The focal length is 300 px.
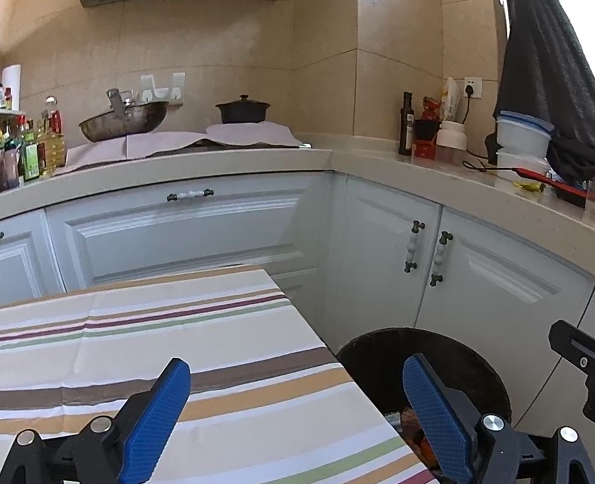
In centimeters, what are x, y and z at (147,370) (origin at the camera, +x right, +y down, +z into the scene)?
(-16.0, 13.1, 26.9)

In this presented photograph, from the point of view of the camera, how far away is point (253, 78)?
1197 millimetres

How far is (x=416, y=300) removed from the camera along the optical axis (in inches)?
25.35

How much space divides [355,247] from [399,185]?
0.258 metres

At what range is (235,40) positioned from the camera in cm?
109.4

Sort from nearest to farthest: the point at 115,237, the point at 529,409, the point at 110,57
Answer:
the point at 529,409, the point at 115,237, the point at 110,57

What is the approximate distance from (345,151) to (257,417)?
0.710 m

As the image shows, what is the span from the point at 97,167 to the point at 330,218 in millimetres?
677

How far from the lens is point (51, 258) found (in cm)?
58.2

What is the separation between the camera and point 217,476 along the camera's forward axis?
0.550 ft

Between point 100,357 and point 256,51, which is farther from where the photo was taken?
point 256,51

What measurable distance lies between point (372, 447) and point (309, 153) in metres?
0.739

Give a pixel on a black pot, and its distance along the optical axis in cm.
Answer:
(243, 109), 94.8 cm

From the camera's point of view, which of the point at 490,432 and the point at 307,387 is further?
the point at 307,387

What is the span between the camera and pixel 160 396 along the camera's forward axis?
0.255 feet

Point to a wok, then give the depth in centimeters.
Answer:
[123, 121], 72.7 centimeters

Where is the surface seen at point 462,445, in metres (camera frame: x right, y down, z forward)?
(0.044, 0.052, 0.057)

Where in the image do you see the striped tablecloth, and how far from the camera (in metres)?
(135, 345), 0.304 metres

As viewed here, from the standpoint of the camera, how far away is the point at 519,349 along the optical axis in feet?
1.320

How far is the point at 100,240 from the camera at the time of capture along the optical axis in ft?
2.117

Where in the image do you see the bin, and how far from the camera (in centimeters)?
[454, 364], 42.1 centimeters
